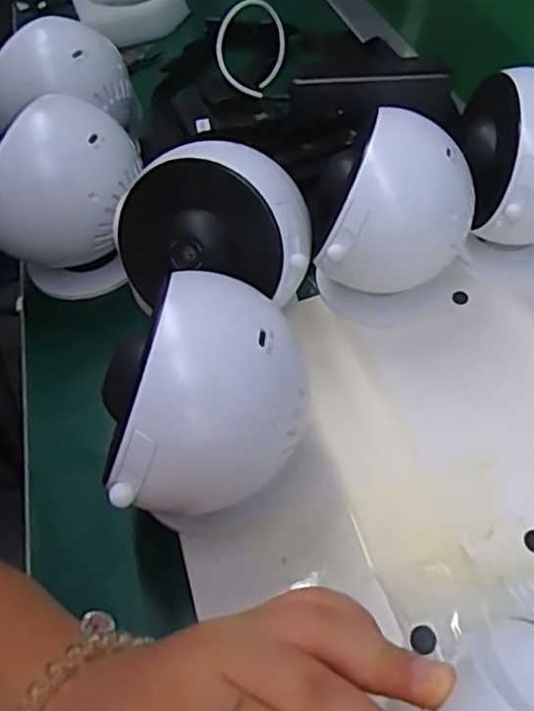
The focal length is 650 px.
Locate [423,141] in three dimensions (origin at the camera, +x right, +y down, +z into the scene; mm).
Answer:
(85, -116, 334)

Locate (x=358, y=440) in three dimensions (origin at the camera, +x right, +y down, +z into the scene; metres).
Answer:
(0.051, 0.046, 0.360)

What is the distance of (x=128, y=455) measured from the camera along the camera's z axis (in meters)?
0.268

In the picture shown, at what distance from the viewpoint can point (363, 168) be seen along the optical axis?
0.327m

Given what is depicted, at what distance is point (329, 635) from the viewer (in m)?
0.209

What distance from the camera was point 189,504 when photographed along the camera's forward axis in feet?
0.968

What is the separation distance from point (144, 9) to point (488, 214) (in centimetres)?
49.4

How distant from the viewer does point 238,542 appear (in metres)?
0.342

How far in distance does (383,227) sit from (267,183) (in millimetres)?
66

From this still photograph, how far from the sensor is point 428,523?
32.7 centimetres

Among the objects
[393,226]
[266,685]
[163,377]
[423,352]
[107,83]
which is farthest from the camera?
[107,83]

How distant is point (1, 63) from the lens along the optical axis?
1.457 feet

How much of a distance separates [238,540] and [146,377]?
0.389 feet

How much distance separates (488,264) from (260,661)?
305mm

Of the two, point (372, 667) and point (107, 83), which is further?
point (107, 83)

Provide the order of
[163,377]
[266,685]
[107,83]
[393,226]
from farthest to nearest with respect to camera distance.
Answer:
[107,83] > [393,226] > [163,377] > [266,685]

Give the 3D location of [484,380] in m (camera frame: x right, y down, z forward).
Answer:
(0.129, 0.014, 0.377)

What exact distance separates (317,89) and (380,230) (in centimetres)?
21.0

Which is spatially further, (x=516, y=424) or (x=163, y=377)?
(x=516, y=424)

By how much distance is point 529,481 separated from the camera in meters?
0.336

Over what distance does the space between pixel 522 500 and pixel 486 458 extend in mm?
27

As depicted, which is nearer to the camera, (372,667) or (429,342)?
(372,667)

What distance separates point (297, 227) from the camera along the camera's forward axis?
336 millimetres
